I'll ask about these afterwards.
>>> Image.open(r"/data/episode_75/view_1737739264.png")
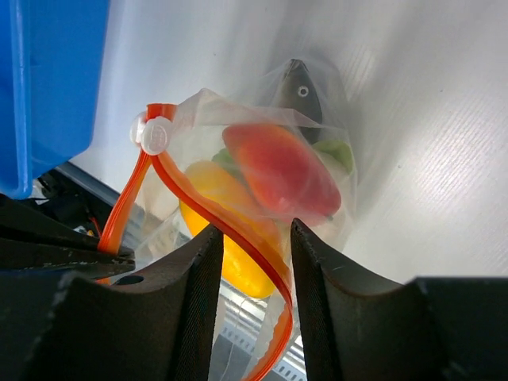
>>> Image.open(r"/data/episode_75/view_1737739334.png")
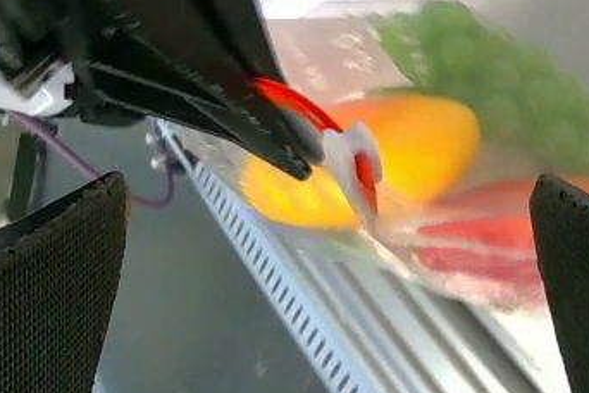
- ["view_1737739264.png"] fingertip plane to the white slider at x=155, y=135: 3.0 cm
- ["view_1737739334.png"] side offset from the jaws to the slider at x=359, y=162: right: 1.0 cm
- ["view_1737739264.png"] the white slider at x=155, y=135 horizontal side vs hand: left
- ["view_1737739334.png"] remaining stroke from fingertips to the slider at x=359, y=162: 4.5 cm
